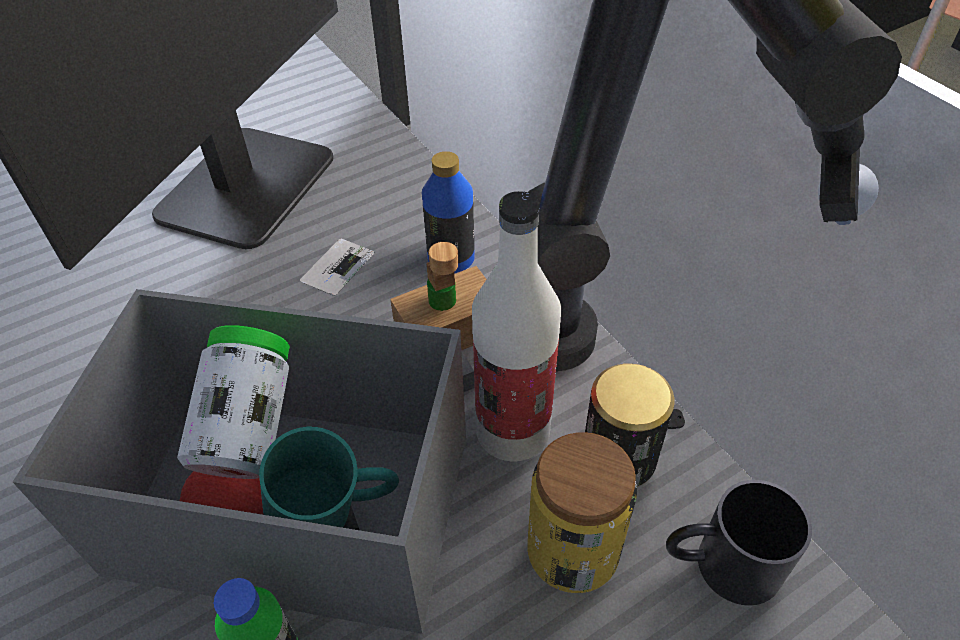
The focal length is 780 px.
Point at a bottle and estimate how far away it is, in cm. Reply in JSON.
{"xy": [515, 339], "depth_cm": 63.9}
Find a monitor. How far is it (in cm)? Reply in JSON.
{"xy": [147, 110], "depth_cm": 85.0}
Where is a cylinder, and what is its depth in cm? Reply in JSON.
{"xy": [443, 258], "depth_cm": 79.4}
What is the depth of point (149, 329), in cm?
72.8
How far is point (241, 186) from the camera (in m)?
1.056
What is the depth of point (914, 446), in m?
0.939
